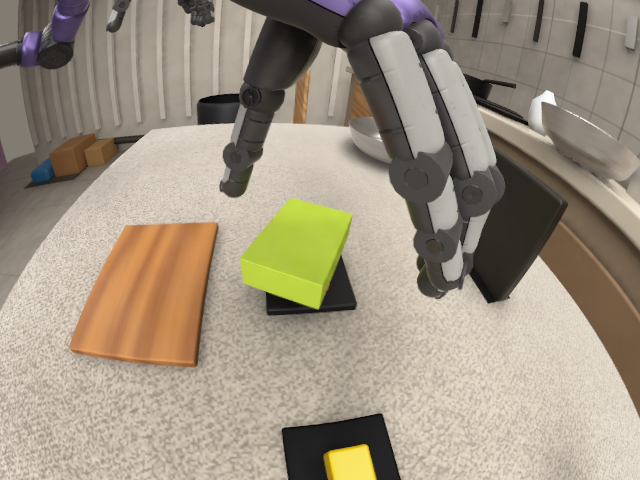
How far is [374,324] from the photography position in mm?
278

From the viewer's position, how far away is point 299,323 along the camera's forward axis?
270 millimetres

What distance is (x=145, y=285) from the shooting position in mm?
264

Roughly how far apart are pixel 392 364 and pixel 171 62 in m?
3.21

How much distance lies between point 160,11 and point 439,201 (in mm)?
3233

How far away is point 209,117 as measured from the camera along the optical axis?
1788 mm

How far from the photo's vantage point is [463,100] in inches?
3.79

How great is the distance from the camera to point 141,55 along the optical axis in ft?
6.33

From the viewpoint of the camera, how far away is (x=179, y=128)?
0.76 meters

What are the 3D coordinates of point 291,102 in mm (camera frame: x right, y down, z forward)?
(-317, -1529, 2677)

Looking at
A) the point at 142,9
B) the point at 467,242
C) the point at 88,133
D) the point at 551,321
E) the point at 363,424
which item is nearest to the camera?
the point at 467,242

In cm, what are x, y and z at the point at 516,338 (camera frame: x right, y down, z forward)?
(25.9, 13.0, 26.6)

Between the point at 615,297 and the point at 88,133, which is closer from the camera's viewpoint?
the point at 615,297

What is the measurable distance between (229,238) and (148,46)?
3090mm

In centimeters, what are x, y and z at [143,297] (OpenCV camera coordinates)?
(-20.0, 6.5, 25.1)

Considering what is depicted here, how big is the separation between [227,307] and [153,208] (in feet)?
0.85

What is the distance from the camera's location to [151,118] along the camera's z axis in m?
2.43

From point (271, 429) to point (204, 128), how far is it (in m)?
0.85

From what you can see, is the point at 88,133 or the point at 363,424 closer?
the point at 363,424

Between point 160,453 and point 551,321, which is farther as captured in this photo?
point 551,321

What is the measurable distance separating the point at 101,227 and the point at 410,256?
505 millimetres

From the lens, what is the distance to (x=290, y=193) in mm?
475

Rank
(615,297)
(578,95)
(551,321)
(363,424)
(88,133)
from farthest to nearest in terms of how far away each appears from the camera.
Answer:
1. (88,133)
2. (578,95)
3. (615,297)
4. (551,321)
5. (363,424)
